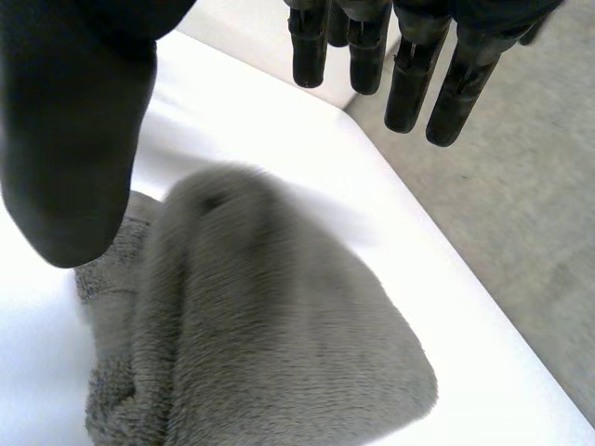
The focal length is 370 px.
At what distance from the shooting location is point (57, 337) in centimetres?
20.9

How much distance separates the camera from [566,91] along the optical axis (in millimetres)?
595

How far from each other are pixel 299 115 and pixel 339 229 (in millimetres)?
312

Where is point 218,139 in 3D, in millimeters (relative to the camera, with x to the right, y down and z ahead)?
(-95, -102, 465)

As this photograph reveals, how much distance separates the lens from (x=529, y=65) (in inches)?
25.23

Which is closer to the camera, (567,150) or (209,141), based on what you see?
(209,141)

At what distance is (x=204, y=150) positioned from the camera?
431 millimetres

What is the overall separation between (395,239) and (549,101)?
36.1cm

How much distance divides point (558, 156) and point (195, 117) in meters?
0.573

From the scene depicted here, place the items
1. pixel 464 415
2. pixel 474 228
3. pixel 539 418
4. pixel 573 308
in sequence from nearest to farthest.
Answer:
pixel 464 415
pixel 539 418
pixel 573 308
pixel 474 228

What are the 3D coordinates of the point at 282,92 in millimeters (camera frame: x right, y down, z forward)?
(-24, -256, 735)

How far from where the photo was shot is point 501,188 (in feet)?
2.144

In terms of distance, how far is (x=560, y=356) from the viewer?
56.4cm

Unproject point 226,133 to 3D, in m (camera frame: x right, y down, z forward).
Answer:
(-0.090, -0.115, 0.488)

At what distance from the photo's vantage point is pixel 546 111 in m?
0.615

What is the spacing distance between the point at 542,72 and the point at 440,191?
0.263 meters

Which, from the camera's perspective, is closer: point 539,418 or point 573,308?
point 539,418

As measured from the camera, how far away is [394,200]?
68.8cm

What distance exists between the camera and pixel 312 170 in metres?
0.562

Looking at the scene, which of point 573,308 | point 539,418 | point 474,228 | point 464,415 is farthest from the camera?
point 474,228

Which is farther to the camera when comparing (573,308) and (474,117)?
(474,117)

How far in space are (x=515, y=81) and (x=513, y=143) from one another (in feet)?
0.378

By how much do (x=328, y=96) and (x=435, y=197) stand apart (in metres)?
0.351
